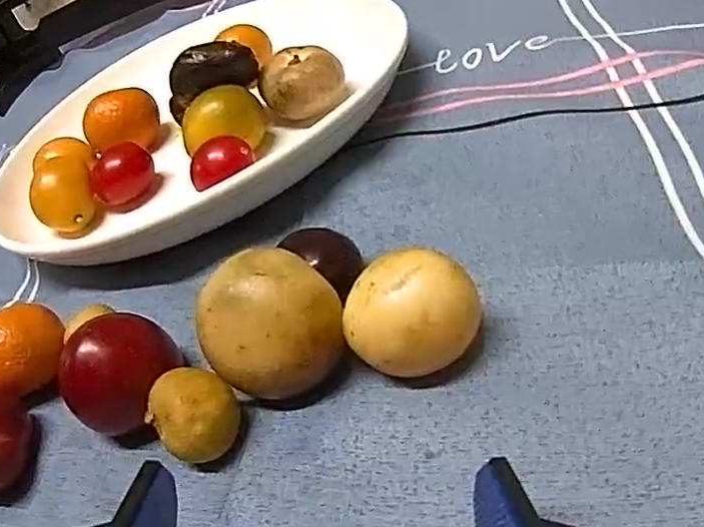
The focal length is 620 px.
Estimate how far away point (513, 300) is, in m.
0.185
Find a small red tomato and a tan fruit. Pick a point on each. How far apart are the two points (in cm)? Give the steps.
Small red tomato: at (224, 153), depth ≈ 25.2 cm
Tan fruit: at (196, 414), depth ≈ 17.0 cm
Difference across the image ≈ 9.7 cm
Depth difference = 25.2 − 17.0 = 8.2 cm
Distance = √(difference across the image² + depth difference²) = √(9.7² + 8.2²) = 12.7 cm
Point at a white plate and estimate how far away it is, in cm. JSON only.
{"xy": [362, 27], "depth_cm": 32.5}
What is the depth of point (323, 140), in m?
0.237
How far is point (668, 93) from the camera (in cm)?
22.2
